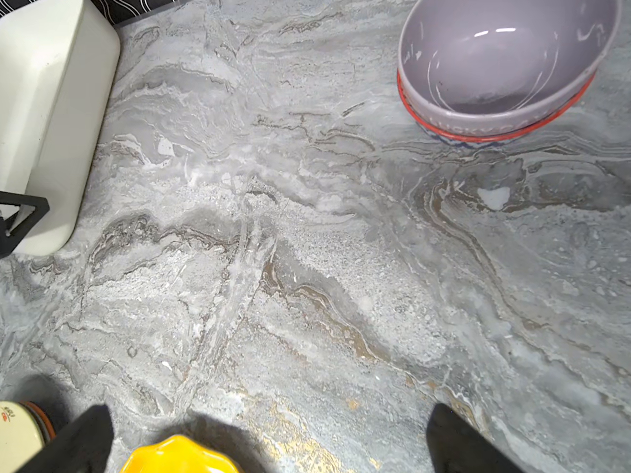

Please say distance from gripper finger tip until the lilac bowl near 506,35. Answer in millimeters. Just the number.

300

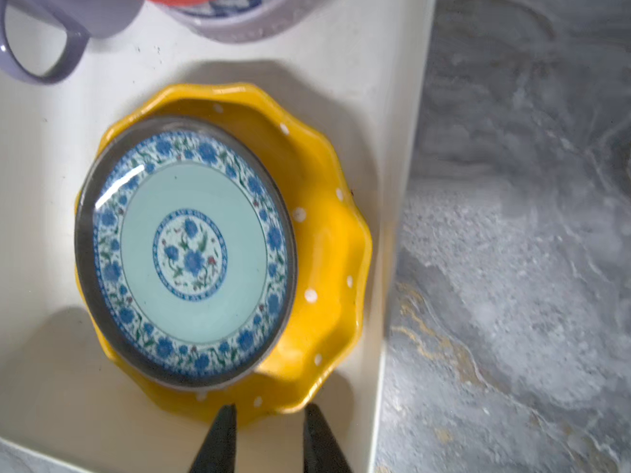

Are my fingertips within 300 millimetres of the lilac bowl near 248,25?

Yes

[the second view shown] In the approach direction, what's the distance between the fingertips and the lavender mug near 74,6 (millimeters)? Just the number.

161

